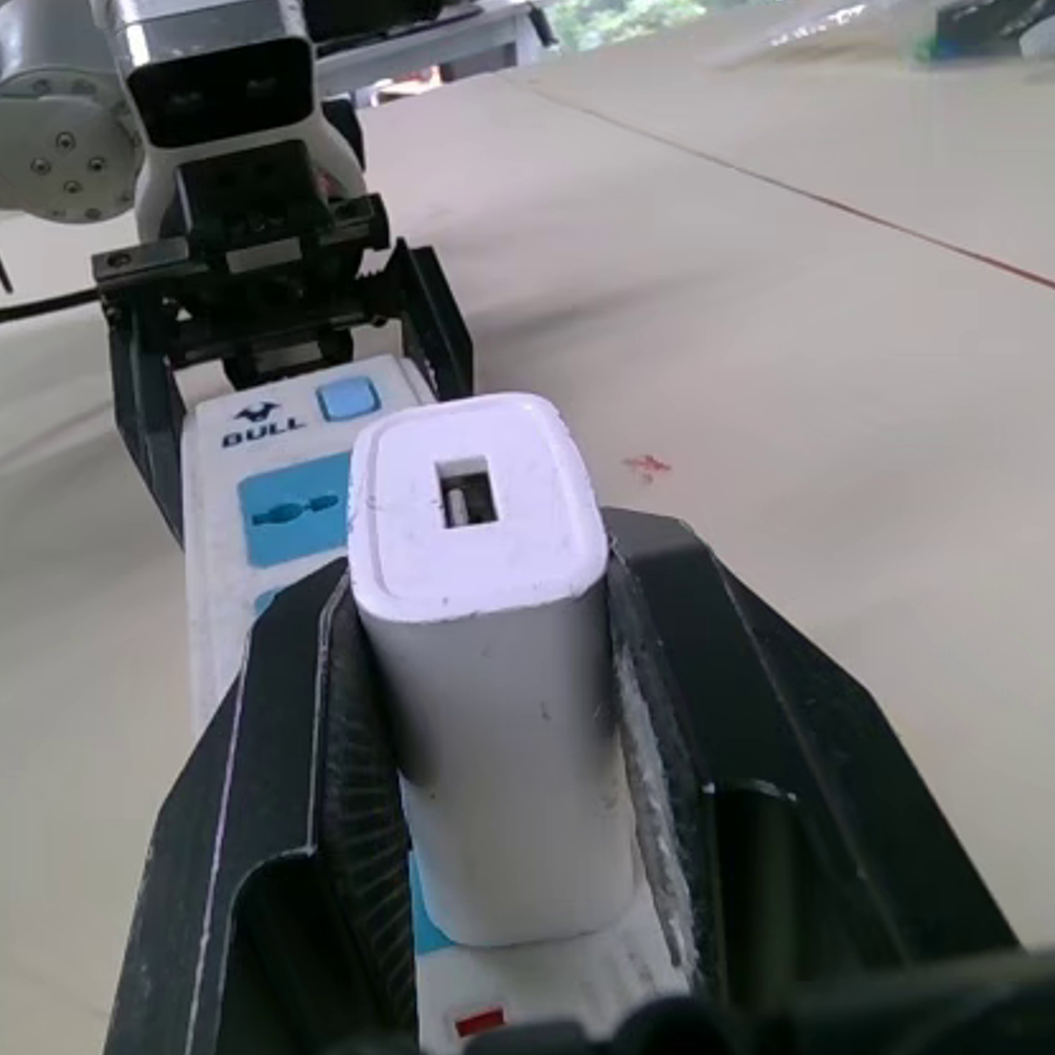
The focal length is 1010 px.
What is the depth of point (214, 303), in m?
0.264
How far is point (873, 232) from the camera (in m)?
0.351
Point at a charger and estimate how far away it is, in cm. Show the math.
Location: (474, 519)
Endpoints: (461, 402), (521, 942)
Size in pixels = sqrt((521 - 461)**2 + (942 - 402)**2) = 543 px
Actual size ~ 5.5 cm
Depth = focal length * actual size / size in pixels = 1010 * 5.5 / 543 = 10.2 cm
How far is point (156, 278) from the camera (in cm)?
25.1
